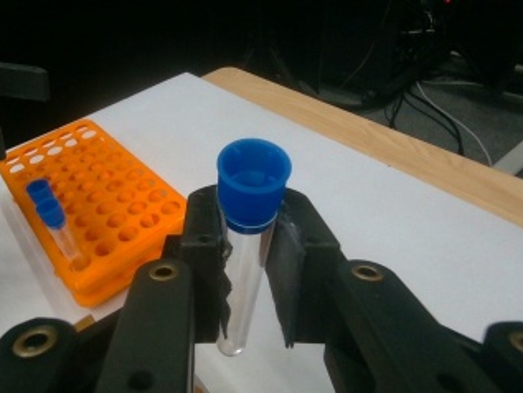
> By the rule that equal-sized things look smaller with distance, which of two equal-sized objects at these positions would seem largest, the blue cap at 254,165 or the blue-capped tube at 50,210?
the blue cap
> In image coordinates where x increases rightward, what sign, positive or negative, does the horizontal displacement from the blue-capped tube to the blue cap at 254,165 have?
positive
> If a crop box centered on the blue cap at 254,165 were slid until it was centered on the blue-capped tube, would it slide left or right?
left
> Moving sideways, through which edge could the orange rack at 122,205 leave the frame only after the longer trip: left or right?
right
